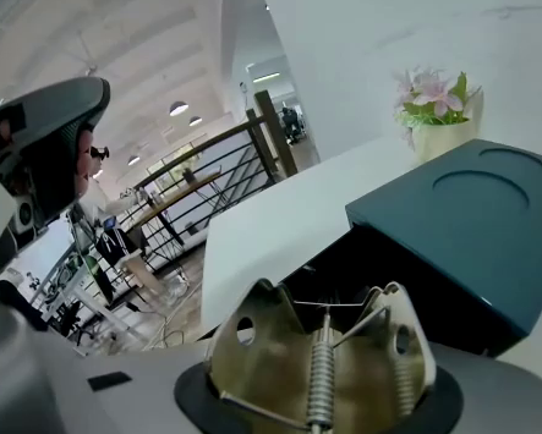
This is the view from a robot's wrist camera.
Find the depth of the lid at (480, 224).
Answer:
~2.8in
Find the depth of the spot at pixel (301, 257).
Answer:
~9.7in
Find the depth of the spot at pixel (284, 176).
Answer:
~99.3in
Find the depth of the spot at pixel (241, 273).
Answer:
~10.7in
Find the depth of the spot at pixel (182, 226).
Answer:
~93.9in
Find the depth of the spot at pixel (211, 245).
Answer:
~15.6in
Under 2in from the camera, the spot at pixel (426, 197)? Answer yes or no.
Answer:
no
